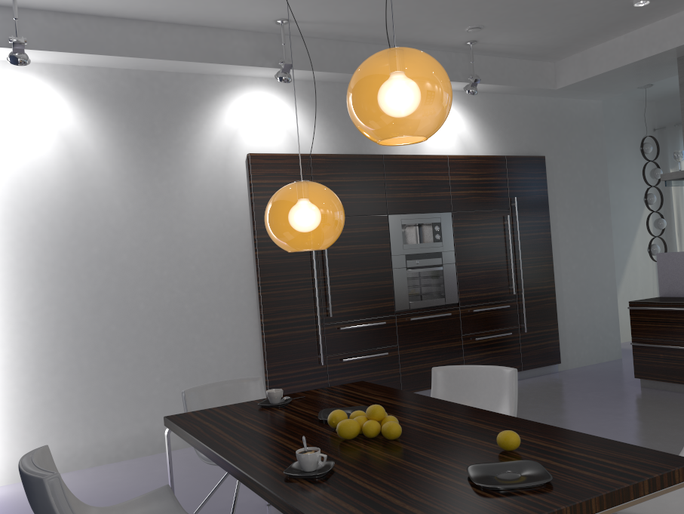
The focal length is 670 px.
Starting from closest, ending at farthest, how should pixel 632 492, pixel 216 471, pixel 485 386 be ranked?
pixel 632 492 → pixel 485 386 → pixel 216 471

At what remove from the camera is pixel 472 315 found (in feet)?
23.3

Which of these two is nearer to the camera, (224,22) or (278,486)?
(278,486)

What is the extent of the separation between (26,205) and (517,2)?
427cm

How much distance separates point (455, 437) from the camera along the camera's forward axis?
2462mm

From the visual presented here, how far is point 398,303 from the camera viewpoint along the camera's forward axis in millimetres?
6655

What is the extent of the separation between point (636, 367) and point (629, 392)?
32 cm

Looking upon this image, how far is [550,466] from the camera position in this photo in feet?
6.73

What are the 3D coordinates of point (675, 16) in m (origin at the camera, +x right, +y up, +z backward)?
(3.08, 2.21, -6.17)

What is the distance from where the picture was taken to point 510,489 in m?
1.88

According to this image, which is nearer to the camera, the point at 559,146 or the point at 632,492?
the point at 632,492

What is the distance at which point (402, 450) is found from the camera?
7.72 ft

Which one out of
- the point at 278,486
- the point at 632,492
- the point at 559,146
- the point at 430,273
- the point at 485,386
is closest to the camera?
the point at 632,492

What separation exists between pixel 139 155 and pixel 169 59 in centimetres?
82

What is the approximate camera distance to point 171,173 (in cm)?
572

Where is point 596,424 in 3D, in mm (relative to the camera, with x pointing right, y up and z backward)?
(2052, -1348, -5338)

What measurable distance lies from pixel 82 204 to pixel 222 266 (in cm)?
124

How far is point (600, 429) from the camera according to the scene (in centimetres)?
520

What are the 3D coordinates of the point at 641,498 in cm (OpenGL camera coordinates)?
(84, -68, -186)

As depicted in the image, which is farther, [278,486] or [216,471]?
[216,471]

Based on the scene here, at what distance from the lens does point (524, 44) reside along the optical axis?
672 cm

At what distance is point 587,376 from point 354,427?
217 inches

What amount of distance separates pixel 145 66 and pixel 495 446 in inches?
176
